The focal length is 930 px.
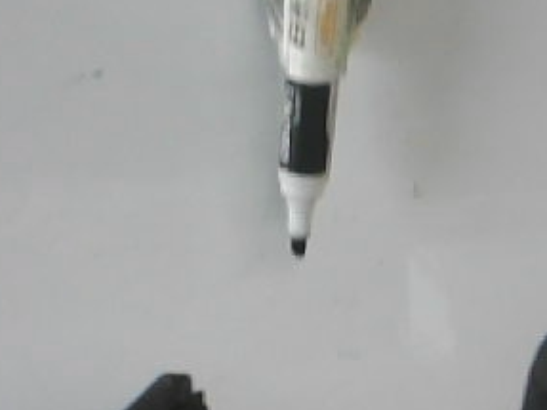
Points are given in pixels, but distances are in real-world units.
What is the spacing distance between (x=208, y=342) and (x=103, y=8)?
0.393 feet

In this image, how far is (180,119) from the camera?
0.283 m

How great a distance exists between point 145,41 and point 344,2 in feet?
0.198

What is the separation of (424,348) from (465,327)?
0.67 inches

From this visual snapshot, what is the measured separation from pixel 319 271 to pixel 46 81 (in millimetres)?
104

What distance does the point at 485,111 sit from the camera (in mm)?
282

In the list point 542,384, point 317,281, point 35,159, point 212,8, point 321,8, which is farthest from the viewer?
point 317,281

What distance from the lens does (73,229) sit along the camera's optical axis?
30.2 cm

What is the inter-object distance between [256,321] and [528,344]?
0.098 m

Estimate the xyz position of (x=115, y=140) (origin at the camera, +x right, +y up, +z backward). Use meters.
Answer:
(-0.047, 0.019, -0.286)

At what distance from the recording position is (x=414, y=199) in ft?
0.974

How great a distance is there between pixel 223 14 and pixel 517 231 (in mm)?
119

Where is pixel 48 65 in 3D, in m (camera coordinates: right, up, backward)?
(-0.063, 0.039, -0.275)

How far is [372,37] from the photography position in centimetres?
27.0

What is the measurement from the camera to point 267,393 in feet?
1.107

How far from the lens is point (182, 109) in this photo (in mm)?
281

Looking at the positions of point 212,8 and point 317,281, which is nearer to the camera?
point 212,8

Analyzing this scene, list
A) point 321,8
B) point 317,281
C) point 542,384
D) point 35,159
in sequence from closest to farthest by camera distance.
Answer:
point 542,384 → point 321,8 → point 35,159 → point 317,281

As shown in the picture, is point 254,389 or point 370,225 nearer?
point 370,225

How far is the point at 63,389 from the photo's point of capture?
0.335 metres

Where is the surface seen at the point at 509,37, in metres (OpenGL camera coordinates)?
(0.069, 0.049, -0.270)

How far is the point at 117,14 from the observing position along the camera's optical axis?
0.876ft

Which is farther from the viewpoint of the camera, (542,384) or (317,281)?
(317,281)
